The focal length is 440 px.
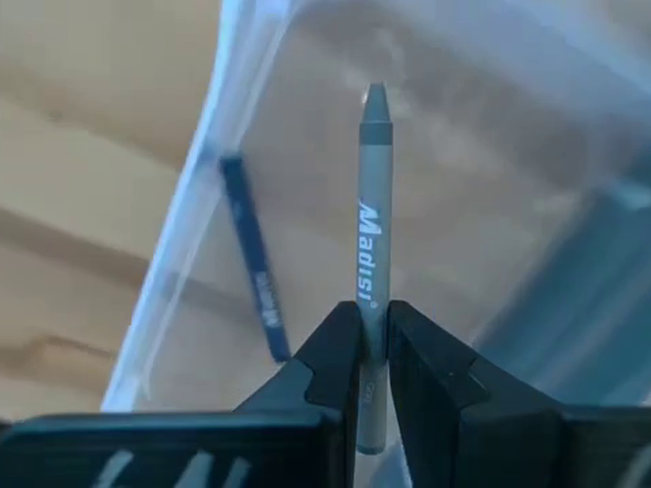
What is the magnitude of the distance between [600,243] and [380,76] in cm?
11.2

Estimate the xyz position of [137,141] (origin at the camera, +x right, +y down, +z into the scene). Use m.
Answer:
(-0.056, -0.031, 0.132)

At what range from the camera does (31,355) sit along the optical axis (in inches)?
6.44

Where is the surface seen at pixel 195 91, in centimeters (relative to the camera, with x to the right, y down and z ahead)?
(-3.7, -4.4, 12.7)

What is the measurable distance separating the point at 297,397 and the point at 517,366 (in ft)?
0.513

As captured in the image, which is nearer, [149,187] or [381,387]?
[381,387]

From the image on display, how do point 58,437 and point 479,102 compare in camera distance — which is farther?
point 479,102

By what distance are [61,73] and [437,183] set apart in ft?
0.388

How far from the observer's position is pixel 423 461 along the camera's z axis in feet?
0.244

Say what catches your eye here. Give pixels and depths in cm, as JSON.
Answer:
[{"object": "blue crayon", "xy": [255, 271], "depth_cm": 15.8}]

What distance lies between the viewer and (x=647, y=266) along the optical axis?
0.168 meters

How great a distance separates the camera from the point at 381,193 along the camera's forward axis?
0.097 meters

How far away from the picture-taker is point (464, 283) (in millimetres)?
174

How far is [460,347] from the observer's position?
0.255 feet

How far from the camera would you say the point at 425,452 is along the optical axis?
2.88 inches

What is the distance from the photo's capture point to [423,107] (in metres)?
0.138

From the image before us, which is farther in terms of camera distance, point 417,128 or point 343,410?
point 417,128

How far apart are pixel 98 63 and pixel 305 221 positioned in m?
0.076
